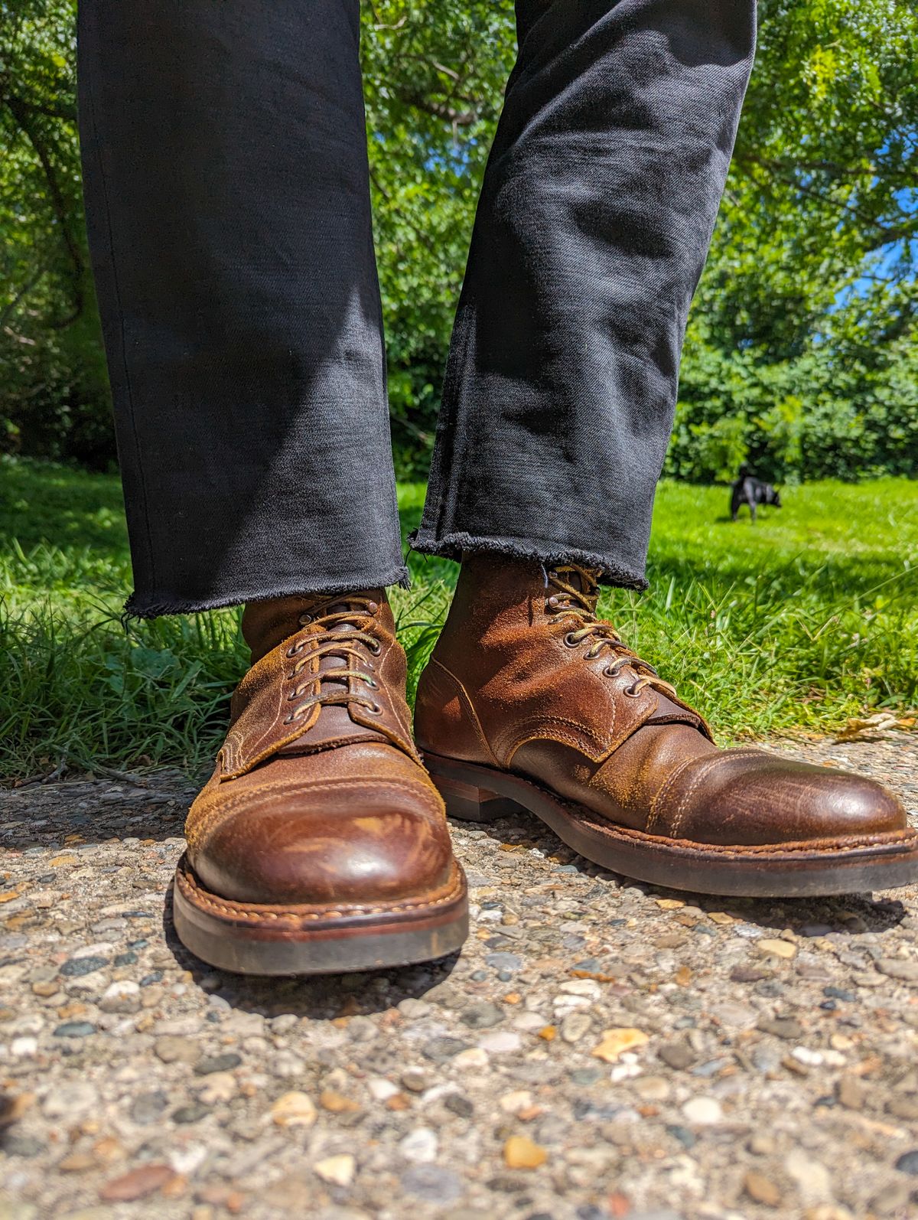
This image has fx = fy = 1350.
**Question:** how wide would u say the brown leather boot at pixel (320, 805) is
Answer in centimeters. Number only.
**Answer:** 10.3

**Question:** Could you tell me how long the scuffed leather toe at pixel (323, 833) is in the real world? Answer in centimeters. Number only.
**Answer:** 10.4

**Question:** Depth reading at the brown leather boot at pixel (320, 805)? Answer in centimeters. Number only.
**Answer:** 56.1

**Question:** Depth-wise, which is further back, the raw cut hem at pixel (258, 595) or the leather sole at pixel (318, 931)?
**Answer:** raw cut hem

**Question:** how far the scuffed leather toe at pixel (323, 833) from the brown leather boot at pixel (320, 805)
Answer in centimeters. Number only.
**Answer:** 2.5

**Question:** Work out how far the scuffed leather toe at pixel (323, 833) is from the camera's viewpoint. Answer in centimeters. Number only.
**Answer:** 53.8

